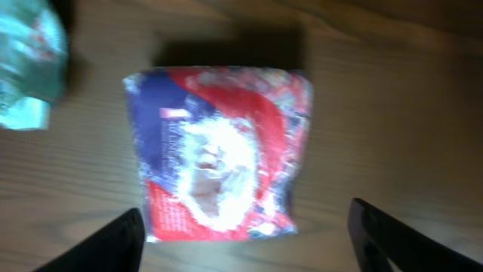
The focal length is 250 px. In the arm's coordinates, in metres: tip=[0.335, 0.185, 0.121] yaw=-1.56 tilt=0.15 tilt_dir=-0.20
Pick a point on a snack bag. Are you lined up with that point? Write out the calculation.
Snack bag: pixel (220, 120)
Where the gripper would land: (236, 159)
Error right in the image ≈ -0.010 m
Error up in the image ≈ 0.026 m
Image right, in the arm's axes = (cos(yaw), sin(yaw)) = (cos(-1.56), sin(-1.56)) = (0.011, -1.000)
Image up, in the arm's axes = (-sin(yaw), cos(yaw)) = (1.000, 0.011)
Move = error right × image right + error up × image up = -0.010 × (0.011, -1.000) + 0.026 × (1.000, 0.011) = (0.026, 0.010) m
Goal = tip + move = (0.335, 0.185) + (0.026, 0.010) = (0.361, 0.195) m
Length of the move = √(0.026² + 0.010²) = 0.028 m
Lined up (within 0.02 m)? 0.028 ≥ 0.02, so no
